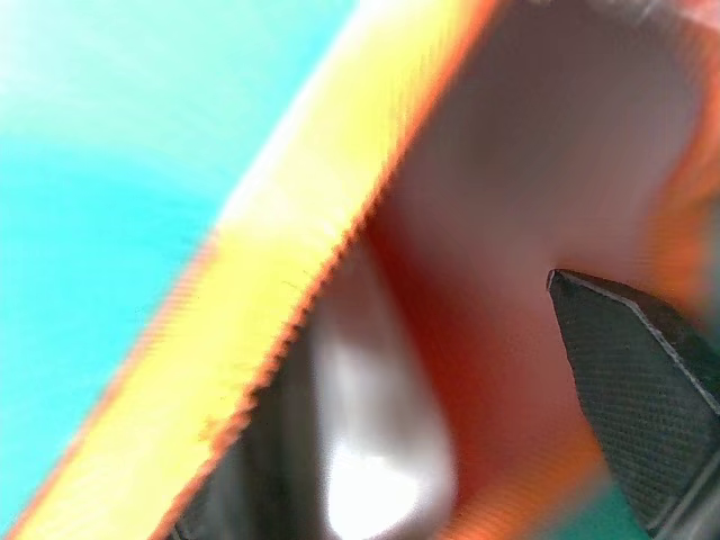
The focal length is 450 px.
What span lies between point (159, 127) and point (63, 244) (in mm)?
24

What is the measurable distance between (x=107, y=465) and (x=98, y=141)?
0.049 m

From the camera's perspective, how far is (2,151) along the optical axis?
0.069 metres

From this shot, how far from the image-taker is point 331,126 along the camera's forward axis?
2.40 inches

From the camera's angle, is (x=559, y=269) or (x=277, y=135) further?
(x=559, y=269)

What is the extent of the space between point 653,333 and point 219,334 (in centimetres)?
6.1

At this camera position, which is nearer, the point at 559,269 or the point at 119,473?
the point at 119,473

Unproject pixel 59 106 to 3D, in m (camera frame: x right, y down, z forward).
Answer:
(-0.048, -0.027, 0.070)

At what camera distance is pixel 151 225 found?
60 mm

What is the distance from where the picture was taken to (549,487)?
3.23 inches

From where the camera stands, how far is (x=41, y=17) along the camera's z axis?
0.226ft

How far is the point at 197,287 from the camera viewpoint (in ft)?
0.198

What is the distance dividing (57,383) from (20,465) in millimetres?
28

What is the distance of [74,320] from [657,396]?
0.080 meters

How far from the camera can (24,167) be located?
69 mm

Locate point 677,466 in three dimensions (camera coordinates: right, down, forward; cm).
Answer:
(4.2, 2.6, 5.8)

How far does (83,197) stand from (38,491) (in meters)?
0.047

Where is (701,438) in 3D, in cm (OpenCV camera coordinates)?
(4.3, 2.1, 5.5)

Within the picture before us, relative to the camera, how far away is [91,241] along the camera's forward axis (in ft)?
0.209

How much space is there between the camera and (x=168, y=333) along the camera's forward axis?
0.060 metres
